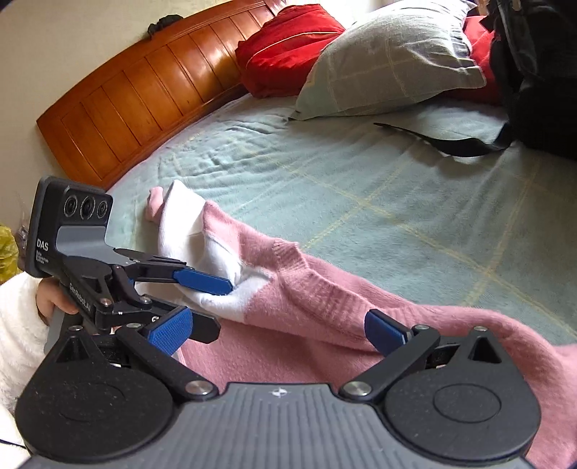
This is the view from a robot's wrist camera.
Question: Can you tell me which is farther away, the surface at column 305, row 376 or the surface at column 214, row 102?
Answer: The surface at column 214, row 102 is further.

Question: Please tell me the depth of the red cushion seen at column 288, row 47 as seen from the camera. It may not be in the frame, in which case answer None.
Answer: Roughly 0.811 m from the viewpoint.

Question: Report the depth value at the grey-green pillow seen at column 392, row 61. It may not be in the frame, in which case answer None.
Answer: I'd say 0.354 m.

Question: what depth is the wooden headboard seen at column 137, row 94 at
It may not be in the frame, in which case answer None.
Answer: Roughly 0.986 m.

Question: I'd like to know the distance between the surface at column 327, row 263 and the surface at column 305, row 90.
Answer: I get 0.508 m.

